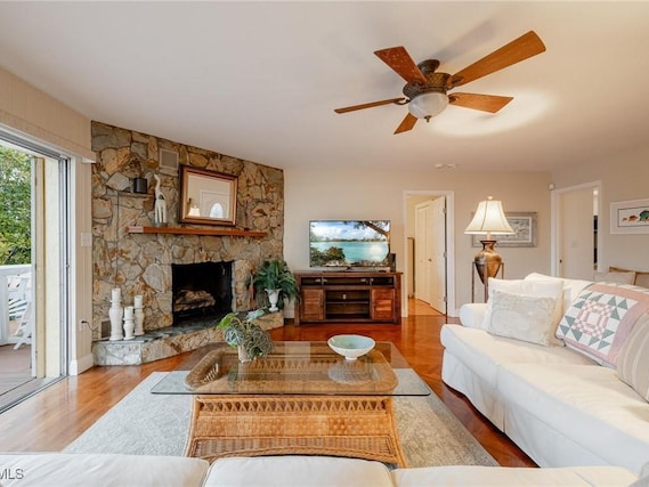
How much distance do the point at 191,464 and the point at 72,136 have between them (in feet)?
9.08

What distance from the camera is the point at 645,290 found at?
1.96m

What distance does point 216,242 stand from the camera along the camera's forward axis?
3.93 meters

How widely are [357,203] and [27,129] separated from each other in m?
3.79

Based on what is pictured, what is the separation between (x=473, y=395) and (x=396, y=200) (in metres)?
3.23

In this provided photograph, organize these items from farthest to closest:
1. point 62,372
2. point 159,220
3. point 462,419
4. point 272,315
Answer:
point 272,315
point 159,220
point 62,372
point 462,419

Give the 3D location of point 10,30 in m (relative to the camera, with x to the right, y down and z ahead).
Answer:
(-1.62, -1.10, 1.59)

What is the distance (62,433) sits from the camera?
1.83m

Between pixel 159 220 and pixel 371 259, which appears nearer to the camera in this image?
pixel 159 220

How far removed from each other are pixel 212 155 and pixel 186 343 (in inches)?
85.8

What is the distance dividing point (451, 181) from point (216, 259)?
3639mm

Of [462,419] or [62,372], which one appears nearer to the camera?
[462,419]

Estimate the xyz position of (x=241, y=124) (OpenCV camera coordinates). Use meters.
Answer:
(-0.78, -1.10, 2.95)

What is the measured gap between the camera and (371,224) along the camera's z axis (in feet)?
15.6

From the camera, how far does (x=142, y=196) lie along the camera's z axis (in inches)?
125

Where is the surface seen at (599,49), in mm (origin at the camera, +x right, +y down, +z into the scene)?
(1546, -1096, 1906)

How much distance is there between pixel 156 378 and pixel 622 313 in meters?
3.20

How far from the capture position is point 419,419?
2075 millimetres

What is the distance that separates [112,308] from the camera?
291cm

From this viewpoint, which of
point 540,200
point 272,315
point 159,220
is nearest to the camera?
point 159,220

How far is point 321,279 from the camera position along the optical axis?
14.9 feet

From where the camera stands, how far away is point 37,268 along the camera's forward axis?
2574 mm

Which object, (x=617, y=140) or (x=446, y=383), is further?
(x=617, y=140)
